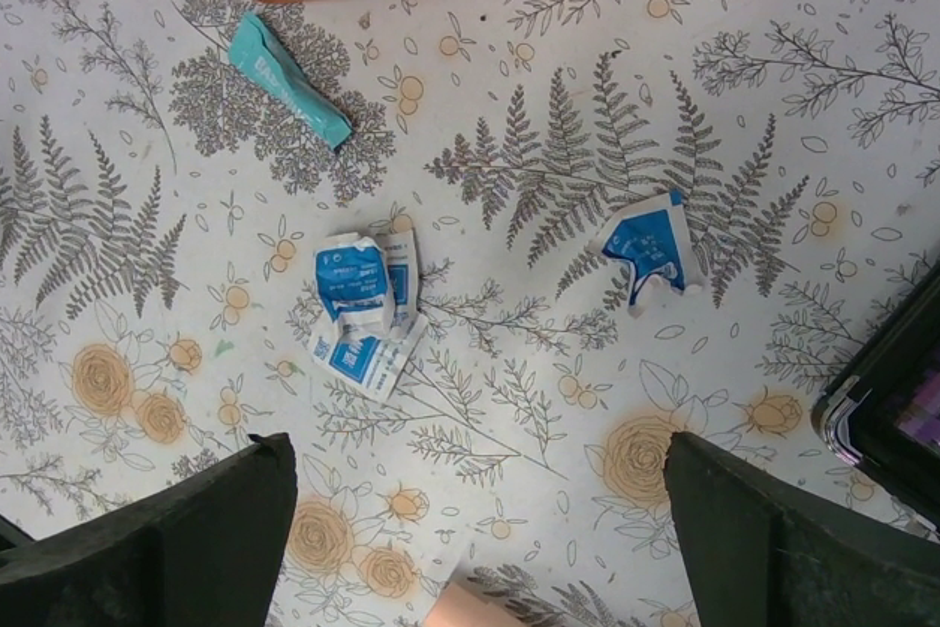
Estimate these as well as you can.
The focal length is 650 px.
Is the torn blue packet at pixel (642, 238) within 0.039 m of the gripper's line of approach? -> No
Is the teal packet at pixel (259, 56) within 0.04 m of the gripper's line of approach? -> No
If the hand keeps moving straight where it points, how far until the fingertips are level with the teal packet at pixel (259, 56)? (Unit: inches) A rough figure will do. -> 9
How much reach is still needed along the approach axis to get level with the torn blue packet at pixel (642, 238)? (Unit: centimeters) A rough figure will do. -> 13
